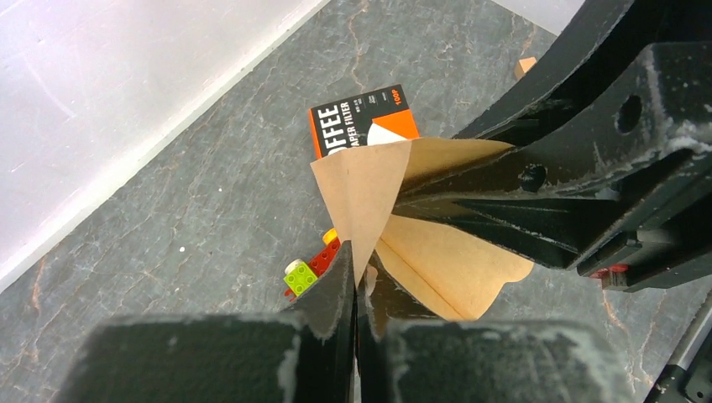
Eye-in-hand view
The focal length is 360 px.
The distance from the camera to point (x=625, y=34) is 8.9cm.
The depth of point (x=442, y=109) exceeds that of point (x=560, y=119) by 43.6cm.
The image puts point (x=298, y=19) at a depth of 62.8cm.
